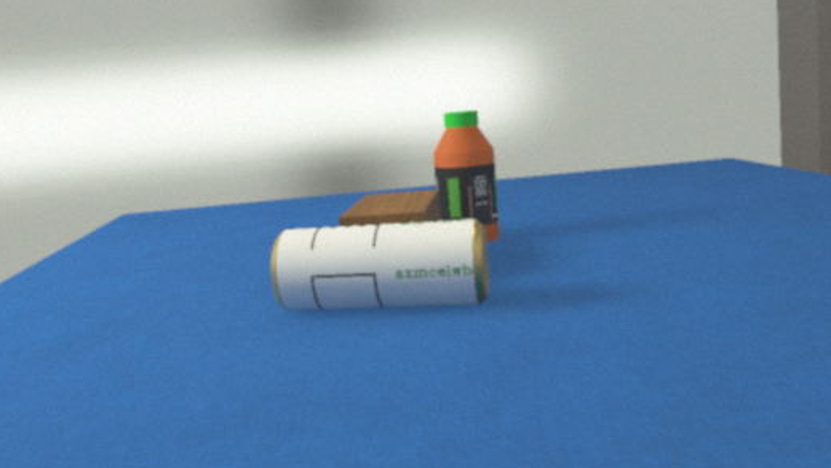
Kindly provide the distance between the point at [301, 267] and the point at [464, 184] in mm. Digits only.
241
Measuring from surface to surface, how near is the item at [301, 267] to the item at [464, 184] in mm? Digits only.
173
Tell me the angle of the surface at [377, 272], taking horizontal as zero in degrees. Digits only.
86
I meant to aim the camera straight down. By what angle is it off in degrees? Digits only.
80
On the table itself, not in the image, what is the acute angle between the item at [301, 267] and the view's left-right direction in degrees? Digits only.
9
